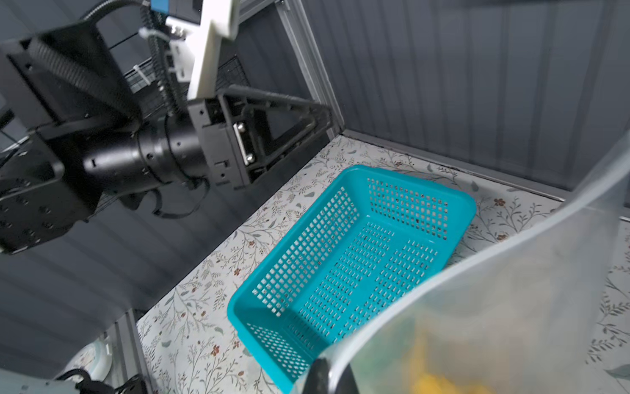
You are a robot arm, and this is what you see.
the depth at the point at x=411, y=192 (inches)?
19.1 in
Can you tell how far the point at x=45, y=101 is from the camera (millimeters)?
218 mm
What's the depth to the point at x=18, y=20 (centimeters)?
50.2 cm
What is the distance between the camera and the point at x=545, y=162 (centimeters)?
48.3 cm
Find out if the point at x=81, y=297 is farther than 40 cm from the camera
yes
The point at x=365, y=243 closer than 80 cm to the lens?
yes
